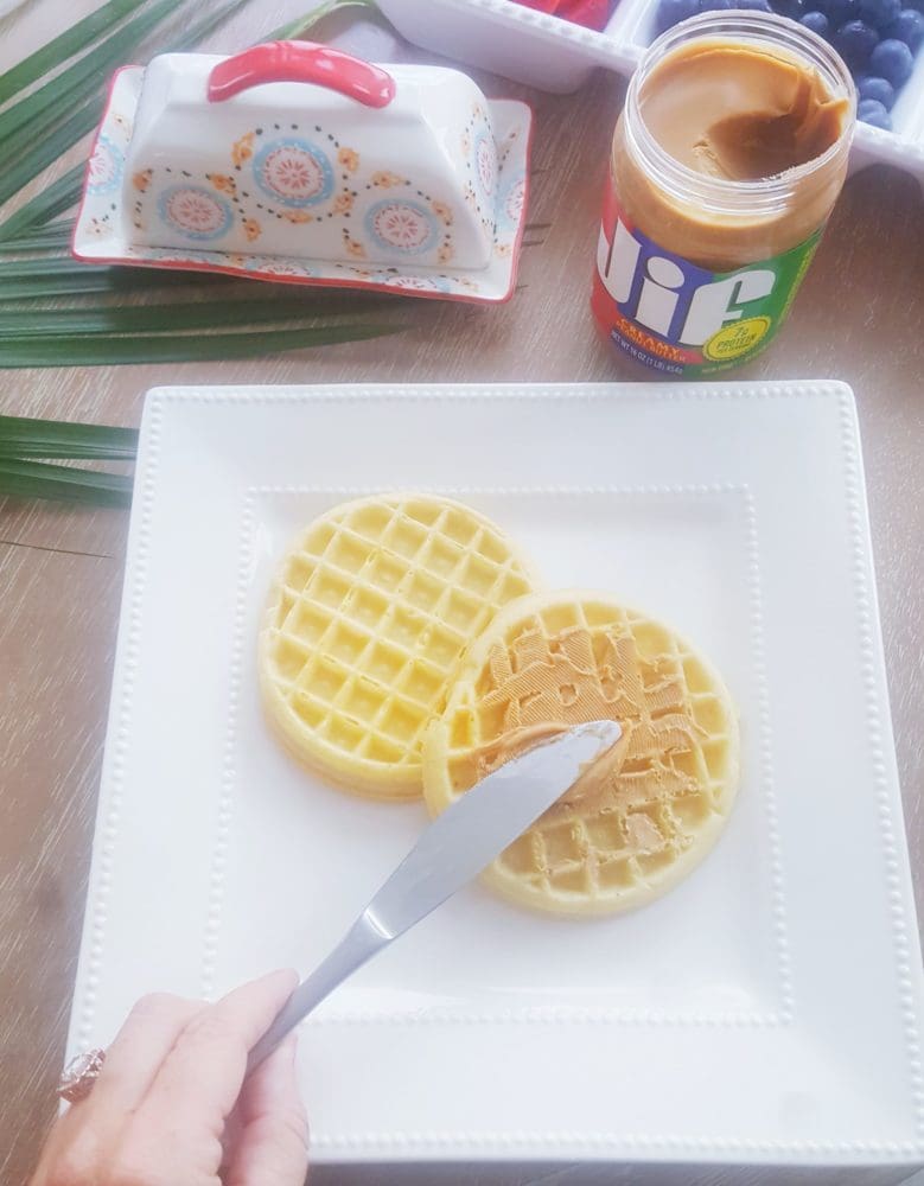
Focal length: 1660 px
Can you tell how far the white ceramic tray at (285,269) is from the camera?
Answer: Close to 67.2 cm.
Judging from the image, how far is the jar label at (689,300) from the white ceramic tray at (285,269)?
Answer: 17.1 cm or so.
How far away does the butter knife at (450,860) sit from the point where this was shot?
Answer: The depth is 54.7 cm.
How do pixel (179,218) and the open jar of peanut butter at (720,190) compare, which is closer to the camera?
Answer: It looks like the open jar of peanut butter at (720,190) is nearer.
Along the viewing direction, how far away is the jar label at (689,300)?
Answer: It's 60.1 cm away.
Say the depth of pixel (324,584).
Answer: I'd say 60.6 cm.
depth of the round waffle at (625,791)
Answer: It's 56.7 cm away.
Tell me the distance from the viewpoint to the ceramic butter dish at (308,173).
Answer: About 64.2 cm.
